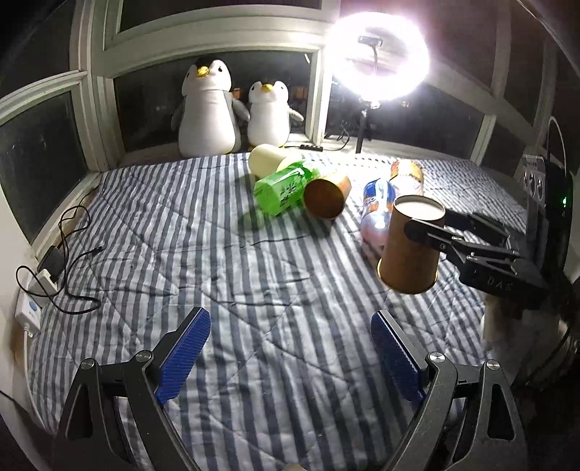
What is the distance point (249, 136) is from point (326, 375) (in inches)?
24.01

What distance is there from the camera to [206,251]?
30.9 centimetres

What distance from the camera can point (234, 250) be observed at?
0.32 metres

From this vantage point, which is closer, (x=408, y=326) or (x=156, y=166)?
(x=408, y=326)

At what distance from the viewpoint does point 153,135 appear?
0.59 m

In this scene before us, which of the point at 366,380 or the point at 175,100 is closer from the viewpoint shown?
the point at 366,380

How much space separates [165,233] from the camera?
0.33 metres

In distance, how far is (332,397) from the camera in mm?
184

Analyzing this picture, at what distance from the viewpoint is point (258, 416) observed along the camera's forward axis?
0.17 m

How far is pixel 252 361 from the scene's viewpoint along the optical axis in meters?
0.21

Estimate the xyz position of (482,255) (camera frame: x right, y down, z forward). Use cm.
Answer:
(14.2, 0.6, 12.1)

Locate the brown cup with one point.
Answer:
[411,246]

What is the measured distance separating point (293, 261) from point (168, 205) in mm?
272

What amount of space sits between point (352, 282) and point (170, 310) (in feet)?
0.78

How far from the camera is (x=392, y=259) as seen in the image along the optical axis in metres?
0.22

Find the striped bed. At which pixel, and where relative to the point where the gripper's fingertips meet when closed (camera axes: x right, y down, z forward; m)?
[145,202], offset (-0.302, -0.126, 0.254)

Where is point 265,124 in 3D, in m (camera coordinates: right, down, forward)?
(-0.072, -0.338, 0.548)

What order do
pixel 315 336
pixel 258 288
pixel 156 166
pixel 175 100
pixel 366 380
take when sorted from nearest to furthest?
1. pixel 366 380
2. pixel 315 336
3. pixel 258 288
4. pixel 156 166
5. pixel 175 100

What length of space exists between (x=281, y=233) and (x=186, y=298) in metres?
0.17
